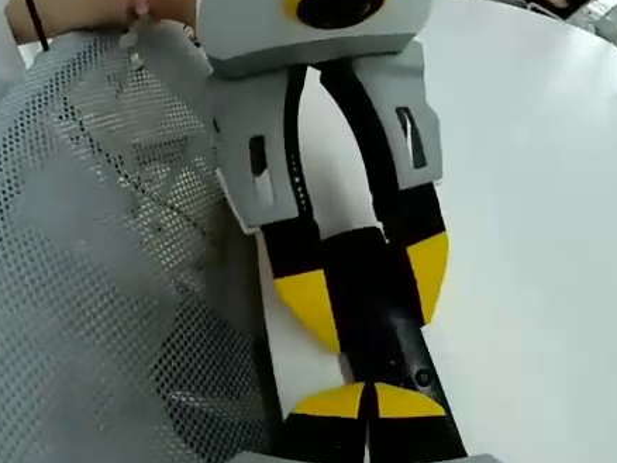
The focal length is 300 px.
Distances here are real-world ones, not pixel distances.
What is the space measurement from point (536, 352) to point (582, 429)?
6.7cm

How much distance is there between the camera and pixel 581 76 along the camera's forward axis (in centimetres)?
27.9

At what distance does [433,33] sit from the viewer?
1.109 ft

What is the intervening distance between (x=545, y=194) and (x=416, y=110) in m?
0.152

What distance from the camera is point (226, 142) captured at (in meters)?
0.109

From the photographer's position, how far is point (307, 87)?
0.882 feet

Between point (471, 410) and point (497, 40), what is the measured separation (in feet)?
1.674

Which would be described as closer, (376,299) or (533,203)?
(376,299)

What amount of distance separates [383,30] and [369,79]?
0.030 metres

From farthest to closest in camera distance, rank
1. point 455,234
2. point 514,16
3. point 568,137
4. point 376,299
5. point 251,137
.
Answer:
point 514,16 > point 568,137 > point 455,234 > point 376,299 > point 251,137

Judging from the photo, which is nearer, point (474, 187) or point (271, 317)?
point (271, 317)

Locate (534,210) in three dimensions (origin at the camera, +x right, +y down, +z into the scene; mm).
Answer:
(161, -17, 168)

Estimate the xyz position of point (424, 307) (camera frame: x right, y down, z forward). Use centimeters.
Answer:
(5.5, 3.7, 13.0)

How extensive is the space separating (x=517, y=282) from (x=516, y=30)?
55.1 centimetres

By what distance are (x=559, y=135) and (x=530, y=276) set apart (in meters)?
0.180

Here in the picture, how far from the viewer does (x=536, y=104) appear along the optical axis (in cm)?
23.4

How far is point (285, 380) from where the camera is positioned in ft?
0.452

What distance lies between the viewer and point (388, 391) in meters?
0.091

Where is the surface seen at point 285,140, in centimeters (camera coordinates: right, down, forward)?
(-1.0, -3.5, 11.1)

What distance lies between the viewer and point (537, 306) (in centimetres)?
13.5

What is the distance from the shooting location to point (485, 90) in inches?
9.81

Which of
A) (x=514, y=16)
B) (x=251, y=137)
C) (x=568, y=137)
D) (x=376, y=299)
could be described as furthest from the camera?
(x=514, y=16)

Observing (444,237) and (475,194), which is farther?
(475,194)
